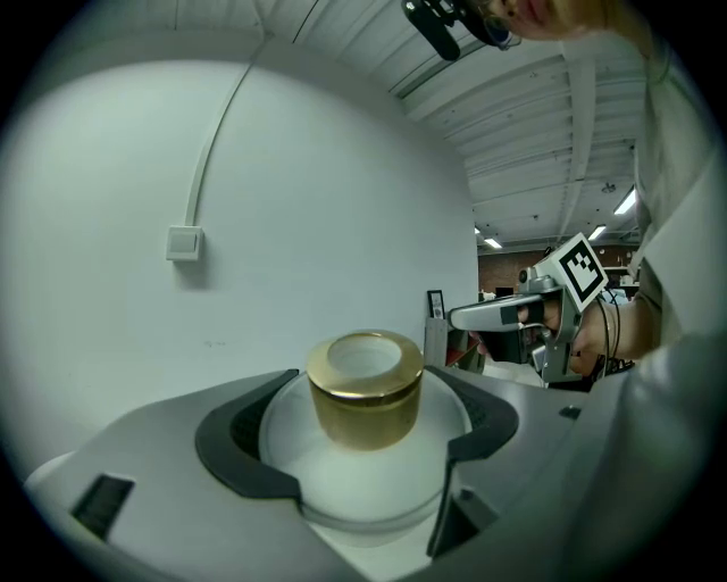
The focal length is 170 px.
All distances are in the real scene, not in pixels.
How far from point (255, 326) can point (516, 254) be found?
22.710 feet

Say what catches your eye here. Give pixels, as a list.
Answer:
- gold cap (366,388)
- small switch box (184,242)
- small frosted white bottle (364,466)

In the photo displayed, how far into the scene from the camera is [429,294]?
924 millimetres

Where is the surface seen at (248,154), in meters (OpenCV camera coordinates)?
(-0.359, -0.422, 0.387)

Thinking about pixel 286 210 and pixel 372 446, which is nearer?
pixel 372 446

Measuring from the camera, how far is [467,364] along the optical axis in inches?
48.63

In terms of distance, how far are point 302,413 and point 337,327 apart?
53.0 cm

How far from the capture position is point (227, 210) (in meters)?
0.376

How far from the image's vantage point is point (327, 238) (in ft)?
1.869

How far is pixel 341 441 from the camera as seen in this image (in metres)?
0.074

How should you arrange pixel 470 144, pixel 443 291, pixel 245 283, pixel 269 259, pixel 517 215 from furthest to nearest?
pixel 517 215 → pixel 470 144 → pixel 443 291 → pixel 269 259 → pixel 245 283

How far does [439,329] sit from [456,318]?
0.747 m

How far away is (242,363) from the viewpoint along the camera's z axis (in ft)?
1.331

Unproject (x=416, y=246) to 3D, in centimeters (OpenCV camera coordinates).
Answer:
(27.7, -23.2, 87.0)

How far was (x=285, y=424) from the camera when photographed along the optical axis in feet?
0.224

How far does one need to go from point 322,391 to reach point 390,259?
2.357 ft

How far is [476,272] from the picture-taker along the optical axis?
4.809 feet

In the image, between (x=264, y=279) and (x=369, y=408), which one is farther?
(x=264, y=279)
